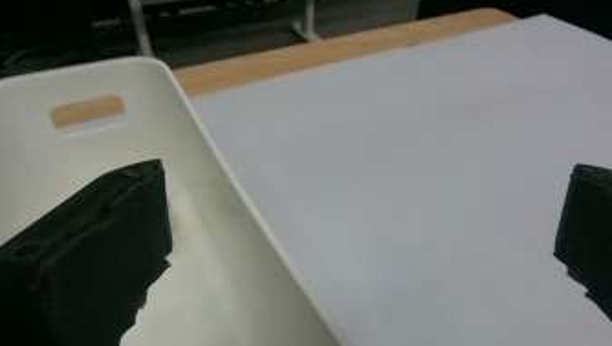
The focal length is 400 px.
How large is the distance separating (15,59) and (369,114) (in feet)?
6.371

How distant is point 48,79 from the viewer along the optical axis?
23.3 cm

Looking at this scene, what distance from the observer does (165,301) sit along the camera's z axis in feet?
0.765

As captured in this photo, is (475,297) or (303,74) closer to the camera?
(475,297)

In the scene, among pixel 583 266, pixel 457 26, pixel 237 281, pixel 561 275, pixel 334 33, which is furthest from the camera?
pixel 334 33

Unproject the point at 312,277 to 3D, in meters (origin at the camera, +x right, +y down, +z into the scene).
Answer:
(0.004, 0.064, 0.247)

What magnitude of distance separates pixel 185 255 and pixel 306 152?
130 mm

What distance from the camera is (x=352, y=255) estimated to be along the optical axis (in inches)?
10.24

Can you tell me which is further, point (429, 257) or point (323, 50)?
point (323, 50)

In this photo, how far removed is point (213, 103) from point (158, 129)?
118 millimetres

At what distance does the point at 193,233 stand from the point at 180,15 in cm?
214.5

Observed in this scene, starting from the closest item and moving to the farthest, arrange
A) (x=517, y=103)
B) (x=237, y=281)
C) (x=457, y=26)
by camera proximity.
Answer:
(x=237, y=281) → (x=517, y=103) → (x=457, y=26)

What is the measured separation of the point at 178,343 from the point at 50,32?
173.4 centimetres

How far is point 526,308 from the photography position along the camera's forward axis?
0.234 metres

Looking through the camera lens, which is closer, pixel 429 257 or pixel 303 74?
pixel 429 257

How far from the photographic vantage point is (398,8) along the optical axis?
7.713ft

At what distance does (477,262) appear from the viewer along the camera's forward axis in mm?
258

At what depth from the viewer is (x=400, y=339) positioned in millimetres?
219

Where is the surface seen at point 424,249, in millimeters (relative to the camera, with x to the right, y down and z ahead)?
(80, 52, 265)

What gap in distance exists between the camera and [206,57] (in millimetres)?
1816

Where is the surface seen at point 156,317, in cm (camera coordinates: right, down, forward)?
(-8.2, 8.0, 22.6)

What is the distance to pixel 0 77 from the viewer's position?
64.19 inches

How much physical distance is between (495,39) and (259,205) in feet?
1.428
